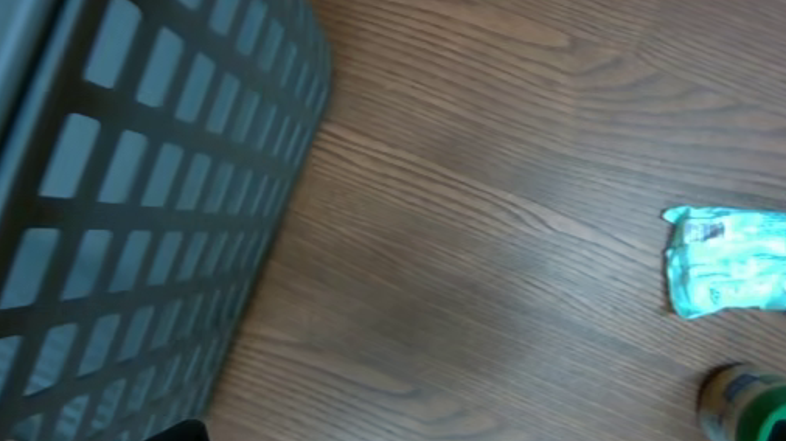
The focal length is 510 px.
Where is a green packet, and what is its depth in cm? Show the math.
Position in the image: (752, 258)
Endpoints: (759, 308), (763, 211)
Size in the image = sqrt((763 - 759)^2 + (308 - 211)^2) = 97 px
True size ≈ 6.6 cm
Distance from the camera = focal length * true size / size in the image = 510 * 6.6 / 97 = 34.7 cm
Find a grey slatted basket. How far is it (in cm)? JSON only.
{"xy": [131, 185], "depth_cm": 17.9}
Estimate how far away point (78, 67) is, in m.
0.136
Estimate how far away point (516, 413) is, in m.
0.383
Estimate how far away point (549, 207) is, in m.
0.374
